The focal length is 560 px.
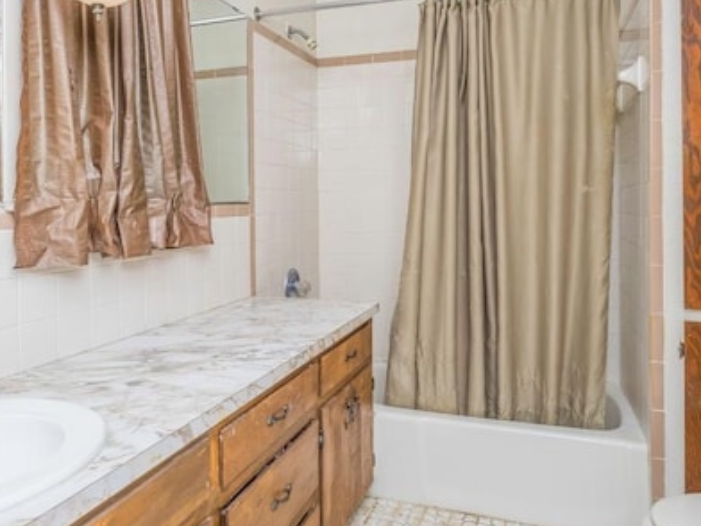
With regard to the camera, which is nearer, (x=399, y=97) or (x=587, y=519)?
(x=587, y=519)

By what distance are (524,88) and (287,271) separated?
128 cm

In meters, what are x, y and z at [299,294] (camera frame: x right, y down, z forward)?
(-0.22, 0.13, 2.45)

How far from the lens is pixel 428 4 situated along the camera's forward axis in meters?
2.25

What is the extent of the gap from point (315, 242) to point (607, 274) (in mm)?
1444

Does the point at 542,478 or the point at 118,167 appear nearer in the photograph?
the point at 118,167

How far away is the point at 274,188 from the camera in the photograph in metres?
2.46

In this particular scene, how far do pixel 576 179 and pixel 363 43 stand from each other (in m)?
1.37

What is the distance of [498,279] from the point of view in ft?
7.24

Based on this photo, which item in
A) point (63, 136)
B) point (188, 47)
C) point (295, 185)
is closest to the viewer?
point (63, 136)

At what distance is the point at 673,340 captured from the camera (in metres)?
1.84

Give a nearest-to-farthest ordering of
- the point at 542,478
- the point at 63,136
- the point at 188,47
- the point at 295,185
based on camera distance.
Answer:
the point at 63,136 → the point at 188,47 → the point at 542,478 → the point at 295,185

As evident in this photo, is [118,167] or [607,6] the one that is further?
[607,6]

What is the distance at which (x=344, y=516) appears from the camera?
1.81m

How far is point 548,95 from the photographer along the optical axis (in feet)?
6.94

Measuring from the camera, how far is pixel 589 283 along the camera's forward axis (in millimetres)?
2102

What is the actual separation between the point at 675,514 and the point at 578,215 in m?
1.05

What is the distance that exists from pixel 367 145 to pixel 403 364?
1180 mm

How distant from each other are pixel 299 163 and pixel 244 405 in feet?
5.71

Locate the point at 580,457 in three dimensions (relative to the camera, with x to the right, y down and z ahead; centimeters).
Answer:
(79, 66, 196)

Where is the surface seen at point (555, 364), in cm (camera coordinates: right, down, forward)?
(79, 38, 217)

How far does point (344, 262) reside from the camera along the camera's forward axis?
2983 millimetres

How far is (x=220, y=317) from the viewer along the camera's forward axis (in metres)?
1.86
